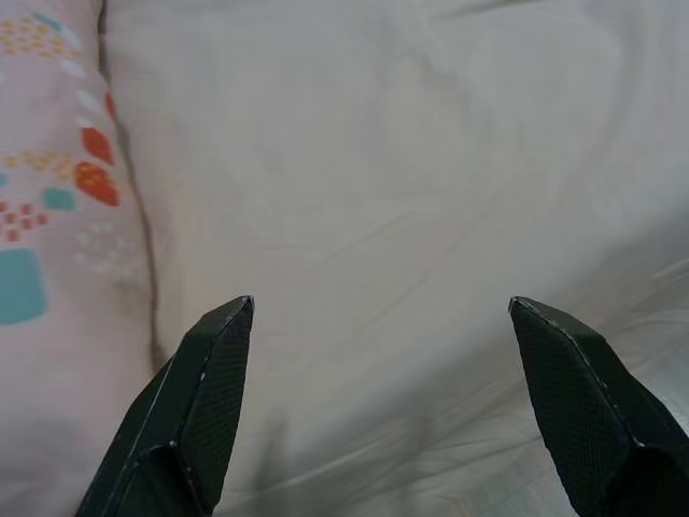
Tell me the distance from the viewpoint to the pillow @ (x=55, y=215).

Roughly 23.6 centimetres from the viewpoint.

distance camera the bare sheet @ (x=387, y=161)

29.6 centimetres or so.

Let me check the distance from the pillow @ (x=55, y=215) to the point at (x=634, y=44).

Just about 37.3 centimetres.

From this vantage point, how far off is the point at (x=402, y=449)?

Depth: 26.5 centimetres.

Tell me: the point at (x=538, y=319) or the point at (x=306, y=298), which is nearer the camera?

Closer: the point at (x=538, y=319)

what is distance of the point at (x=408, y=39) to the camera

I'd say 35.0 centimetres.

the point at (x=227, y=105) or the point at (x=668, y=39) nearer to camera

Going with the point at (x=668, y=39).

Distance of the point at (x=634, y=44) from the lens?

The camera is 28.9 centimetres from the point at (x=634, y=44).

